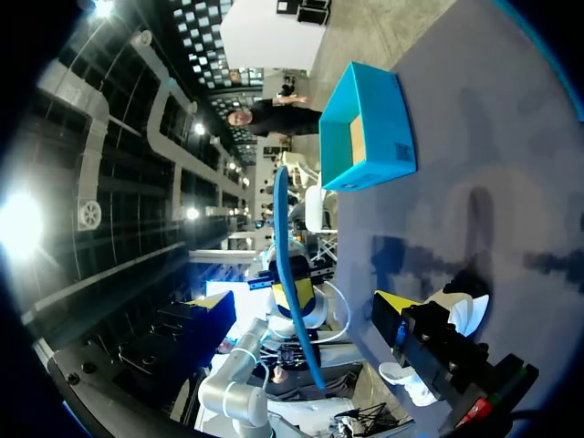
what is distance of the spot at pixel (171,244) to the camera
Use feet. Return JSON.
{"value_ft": 17.1}
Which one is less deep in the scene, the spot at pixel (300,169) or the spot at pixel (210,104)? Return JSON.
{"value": "spot at pixel (300,169)"}
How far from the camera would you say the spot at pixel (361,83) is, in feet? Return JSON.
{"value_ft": 1.2}
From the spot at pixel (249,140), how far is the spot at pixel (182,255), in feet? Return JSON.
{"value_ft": 16.7}
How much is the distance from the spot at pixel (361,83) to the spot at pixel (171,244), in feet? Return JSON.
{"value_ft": 22.0}
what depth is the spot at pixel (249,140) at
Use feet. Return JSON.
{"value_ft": 23.0}
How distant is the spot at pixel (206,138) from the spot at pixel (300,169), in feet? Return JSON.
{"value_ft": 19.6}
